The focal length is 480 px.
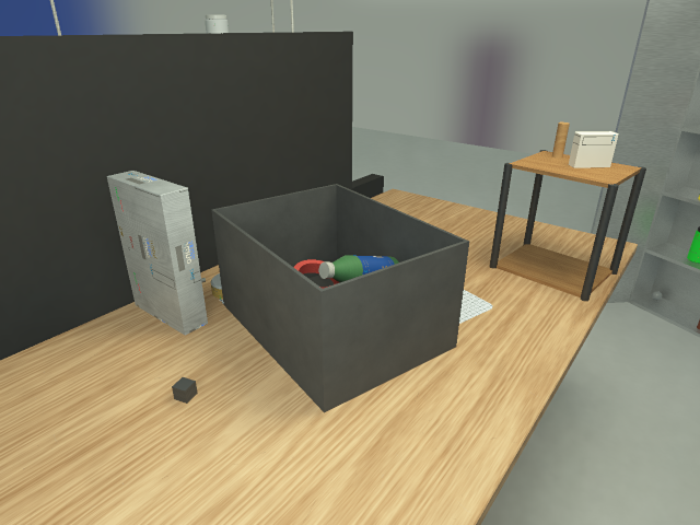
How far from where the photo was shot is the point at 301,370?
79.5 centimetres

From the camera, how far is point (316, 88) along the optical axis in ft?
5.327

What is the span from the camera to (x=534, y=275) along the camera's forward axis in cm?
117.0

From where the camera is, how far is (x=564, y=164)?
110.6 centimetres

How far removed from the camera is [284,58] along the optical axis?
4.850 ft

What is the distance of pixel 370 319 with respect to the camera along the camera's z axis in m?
0.748

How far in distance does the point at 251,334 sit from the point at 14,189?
0.577 meters

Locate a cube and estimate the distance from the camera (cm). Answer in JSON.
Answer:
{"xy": [184, 389], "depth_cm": 77.2}

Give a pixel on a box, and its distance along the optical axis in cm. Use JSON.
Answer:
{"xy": [593, 149], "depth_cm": 106.2}

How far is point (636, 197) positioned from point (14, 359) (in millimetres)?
1323

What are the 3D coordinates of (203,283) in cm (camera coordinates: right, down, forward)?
(-34.4, 5.0, 114.1)

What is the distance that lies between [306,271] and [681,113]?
74.69 inches

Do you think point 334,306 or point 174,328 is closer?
point 334,306

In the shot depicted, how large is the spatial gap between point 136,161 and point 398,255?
0.698m

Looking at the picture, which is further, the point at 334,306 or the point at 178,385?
the point at 178,385

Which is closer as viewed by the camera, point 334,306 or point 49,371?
point 334,306

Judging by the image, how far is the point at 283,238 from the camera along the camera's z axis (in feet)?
3.533

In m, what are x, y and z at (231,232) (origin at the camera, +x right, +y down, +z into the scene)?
(-0.220, -0.056, 0.898)

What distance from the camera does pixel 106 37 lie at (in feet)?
3.474

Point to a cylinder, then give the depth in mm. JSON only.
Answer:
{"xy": [560, 140], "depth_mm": 1141}
